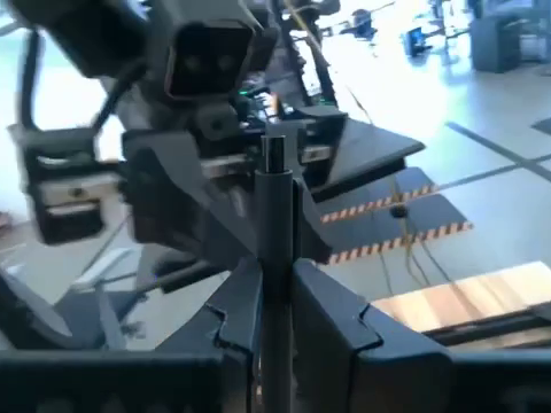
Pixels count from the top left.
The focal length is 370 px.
<question>Which is nearer to the camera, would you say: point [361, 71] or the dark pen @ [274, 196]?</question>
<answer>the dark pen @ [274, 196]</answer>
<question>Of point [351, 350] and point [421, 114], which sits deeper in the scene?</question>
<answer>point [421, 114]</answer>
<question>If I'm looking through this camera, how far away is point [223, 295] in cm?</question>
<answer>about 7.8 cm</answer>
